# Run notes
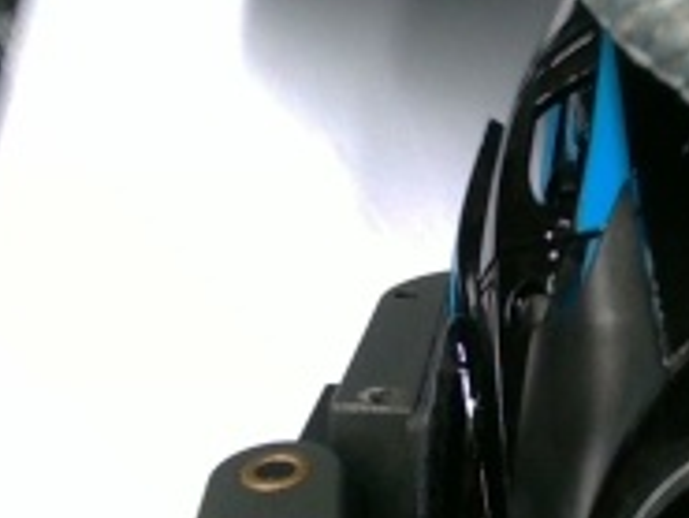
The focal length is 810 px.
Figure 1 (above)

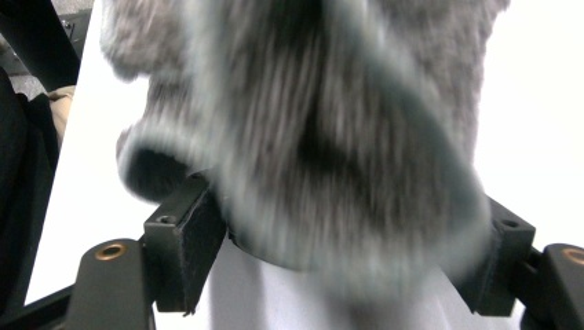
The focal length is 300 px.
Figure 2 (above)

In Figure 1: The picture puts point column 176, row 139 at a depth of six inches.
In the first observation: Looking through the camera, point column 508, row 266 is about three inches away.
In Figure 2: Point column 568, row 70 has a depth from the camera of six inches.
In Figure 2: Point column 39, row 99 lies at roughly eleven inches from the camera.
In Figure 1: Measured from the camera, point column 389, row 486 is three inches away.
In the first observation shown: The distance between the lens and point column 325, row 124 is six inches.
